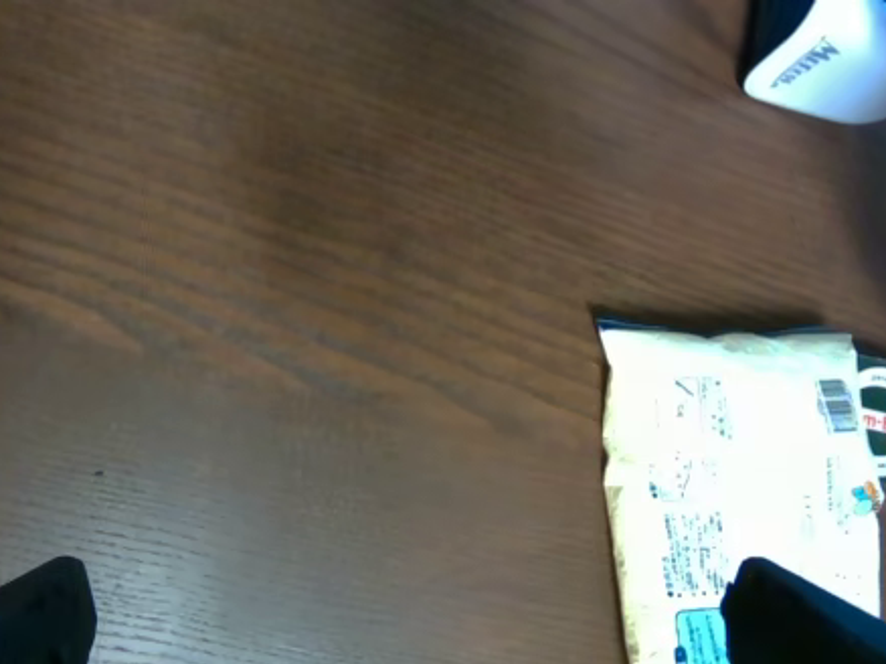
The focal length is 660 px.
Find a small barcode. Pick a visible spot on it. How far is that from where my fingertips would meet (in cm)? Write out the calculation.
Where the fingertips would meet: pixel (397, 598), depth ~ 9.5 cm
Small barcode: pixel (836, 397), depth ~ 29.8 cm
Ahead = object depth - fingertip depth = 29.8 - 9.5 = 20.3 cm
Right of the fingertips ~ 19.8 cm
Down from the fingertips ~ -1.9 cm
Total distance = sqrt(ahead**2 + right**2 + down**2) = sqrt(20.3**2 + 19.8**2 + (-1.9)**2) = 28.4 cm
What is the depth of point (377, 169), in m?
0.30
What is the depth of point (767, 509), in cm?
30.0
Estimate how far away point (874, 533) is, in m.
0.30
